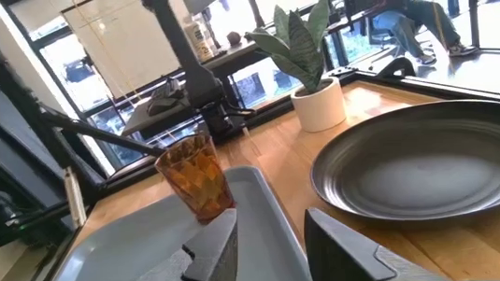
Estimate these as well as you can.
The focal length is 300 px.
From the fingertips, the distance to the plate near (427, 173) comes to 33 centimeters.
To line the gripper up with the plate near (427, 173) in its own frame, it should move 21 centimeters right and 8 centimeters down.
